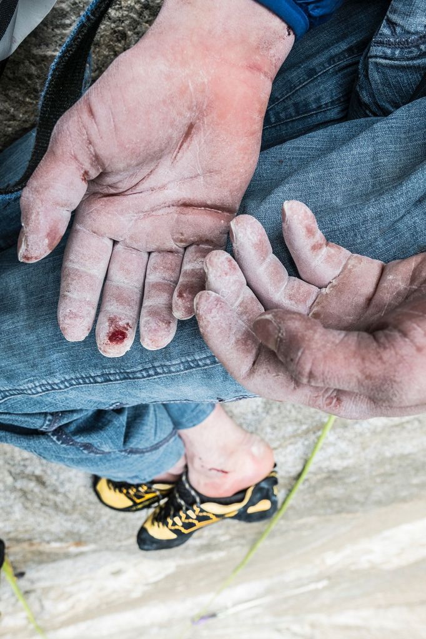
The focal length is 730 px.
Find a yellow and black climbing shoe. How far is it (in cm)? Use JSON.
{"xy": [204, 512], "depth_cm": 119.1}
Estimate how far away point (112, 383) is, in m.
0.787
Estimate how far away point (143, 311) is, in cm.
74.5
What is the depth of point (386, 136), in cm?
74.2
